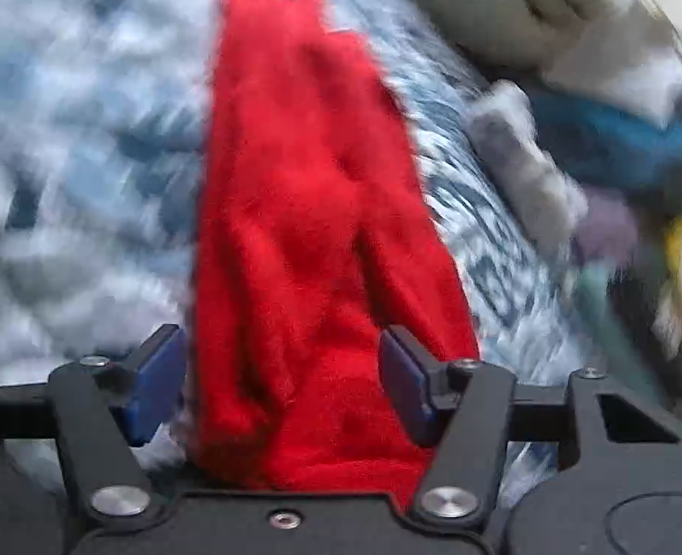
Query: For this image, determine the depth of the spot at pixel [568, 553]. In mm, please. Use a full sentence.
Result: Seen from the camera, the spot at pixel [568, 553] lies at a depth of 51 mm.
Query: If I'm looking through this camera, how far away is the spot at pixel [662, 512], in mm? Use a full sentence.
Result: The distance from the camera to the spot at pixel [662, 512] is 56 mm.
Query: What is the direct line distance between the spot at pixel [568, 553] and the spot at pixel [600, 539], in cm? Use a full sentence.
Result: The 3D distance between the spot at pixel [568, 553] and the spot at pixel [600, 539] comes to 0.5 cm.
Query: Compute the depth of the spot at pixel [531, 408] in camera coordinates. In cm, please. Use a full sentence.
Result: From the viewpoint of this photo, the spot at pixel [531, 408] is 9.6 cm away.
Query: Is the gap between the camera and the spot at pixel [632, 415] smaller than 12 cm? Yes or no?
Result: yes
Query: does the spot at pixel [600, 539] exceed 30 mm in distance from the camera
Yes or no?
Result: yes
